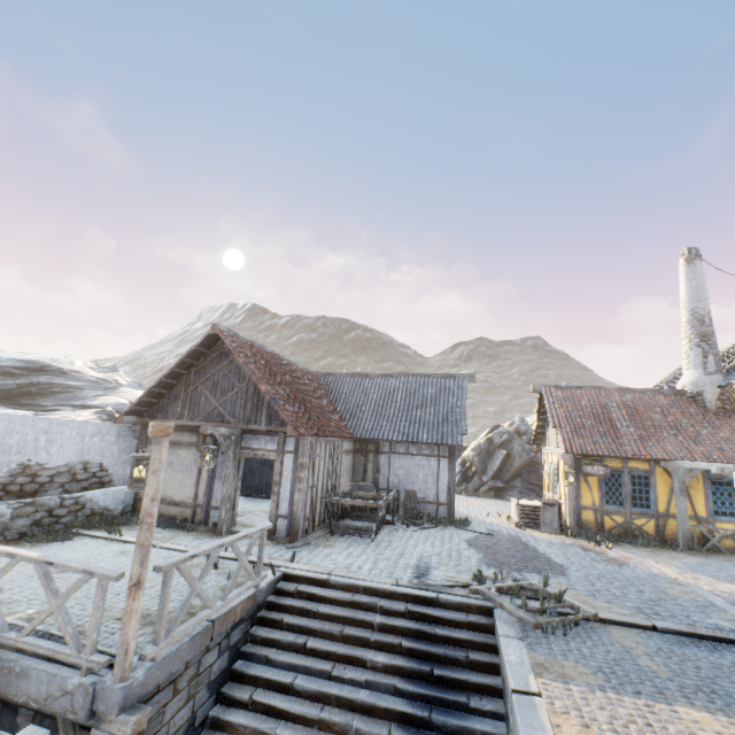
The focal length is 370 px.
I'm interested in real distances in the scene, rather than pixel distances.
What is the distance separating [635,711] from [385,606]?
399cm

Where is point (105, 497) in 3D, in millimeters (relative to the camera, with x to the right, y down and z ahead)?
(-7671, 3810, 10742)

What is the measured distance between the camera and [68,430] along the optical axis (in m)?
10.4

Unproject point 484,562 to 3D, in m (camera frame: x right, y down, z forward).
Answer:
(3.05, 5.09, 9.62)

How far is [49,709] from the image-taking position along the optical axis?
4258 mm

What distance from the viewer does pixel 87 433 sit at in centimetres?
1082

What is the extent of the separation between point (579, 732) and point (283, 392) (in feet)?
30.8

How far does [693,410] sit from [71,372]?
32.8 m

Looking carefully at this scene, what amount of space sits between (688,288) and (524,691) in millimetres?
18040

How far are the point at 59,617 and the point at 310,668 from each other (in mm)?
3935

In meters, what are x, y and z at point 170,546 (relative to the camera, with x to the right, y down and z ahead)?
(-4.84, 4.38, 9.02)

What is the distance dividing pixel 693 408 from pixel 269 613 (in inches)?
668

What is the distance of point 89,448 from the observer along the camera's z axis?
10844 mm

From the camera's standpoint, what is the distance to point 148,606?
608 cm

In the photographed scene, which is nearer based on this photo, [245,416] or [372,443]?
[245,416]

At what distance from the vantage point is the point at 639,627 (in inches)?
257

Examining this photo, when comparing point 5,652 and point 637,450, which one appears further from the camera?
point 637,450

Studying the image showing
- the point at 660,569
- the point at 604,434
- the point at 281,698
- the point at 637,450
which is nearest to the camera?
the point at 281,698

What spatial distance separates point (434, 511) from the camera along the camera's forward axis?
14.4m

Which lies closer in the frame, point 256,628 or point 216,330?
point 256,628

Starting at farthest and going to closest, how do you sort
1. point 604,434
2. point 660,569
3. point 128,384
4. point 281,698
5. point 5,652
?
1. point 128,384
2. point 604,434
3. point 660,569
4. point 281,698
5. point 5,652

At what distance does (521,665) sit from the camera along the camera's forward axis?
16.9ft

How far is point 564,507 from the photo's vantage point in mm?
13977
